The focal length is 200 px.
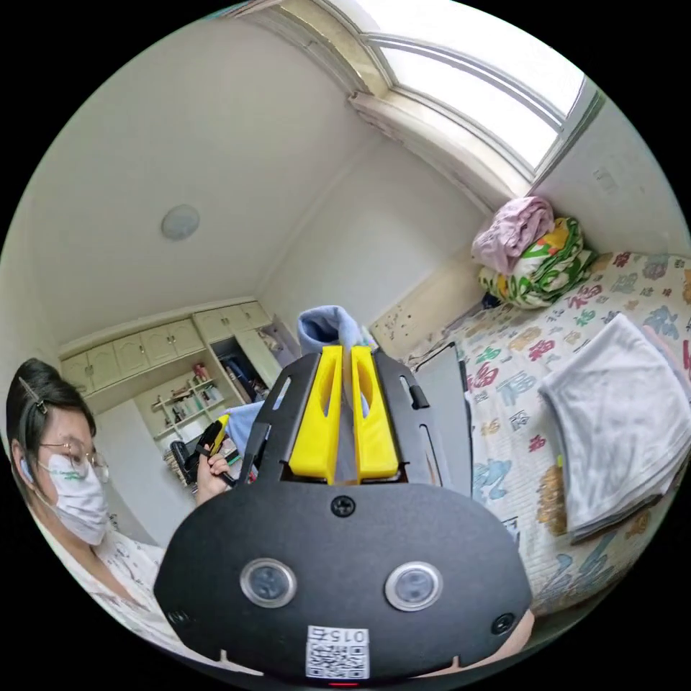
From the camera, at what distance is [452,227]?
3.020m

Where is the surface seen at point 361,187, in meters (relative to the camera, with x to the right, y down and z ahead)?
(0.316, -3.357, 3.369)

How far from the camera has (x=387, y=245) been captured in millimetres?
3664

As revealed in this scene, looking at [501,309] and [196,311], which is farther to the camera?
[196,311]

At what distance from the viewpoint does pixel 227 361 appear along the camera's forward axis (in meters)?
4.535

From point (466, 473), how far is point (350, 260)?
13.808ft

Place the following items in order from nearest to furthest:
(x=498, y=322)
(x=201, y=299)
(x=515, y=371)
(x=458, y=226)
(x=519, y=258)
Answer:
(x=515, y=371) → (x=519, y=258) → (x=498, y=322) → (x=458, y=226) → (x=201, y=299)

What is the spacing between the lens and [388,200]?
330.3cm

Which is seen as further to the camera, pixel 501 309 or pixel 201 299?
pixel 201 299

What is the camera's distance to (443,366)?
2285 mm

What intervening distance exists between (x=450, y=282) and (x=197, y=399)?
235.12 inches

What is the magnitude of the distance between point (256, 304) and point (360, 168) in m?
4.565

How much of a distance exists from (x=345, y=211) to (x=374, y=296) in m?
1.961

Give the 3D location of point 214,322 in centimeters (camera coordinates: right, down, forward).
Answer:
(-324.5, -73.9, 437.2)

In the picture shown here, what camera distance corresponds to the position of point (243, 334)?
489.4 cm

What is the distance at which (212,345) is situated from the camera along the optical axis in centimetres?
418.2

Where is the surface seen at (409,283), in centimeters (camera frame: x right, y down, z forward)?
(123.9, -135.7, 377.4)

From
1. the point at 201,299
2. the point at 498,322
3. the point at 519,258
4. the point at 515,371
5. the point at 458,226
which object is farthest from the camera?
the point at 201,299

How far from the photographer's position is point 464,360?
75.24 inches

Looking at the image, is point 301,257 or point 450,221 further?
point 301,257

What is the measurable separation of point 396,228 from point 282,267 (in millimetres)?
3010

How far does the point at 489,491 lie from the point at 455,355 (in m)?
1.937

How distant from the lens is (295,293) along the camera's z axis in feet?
16.434
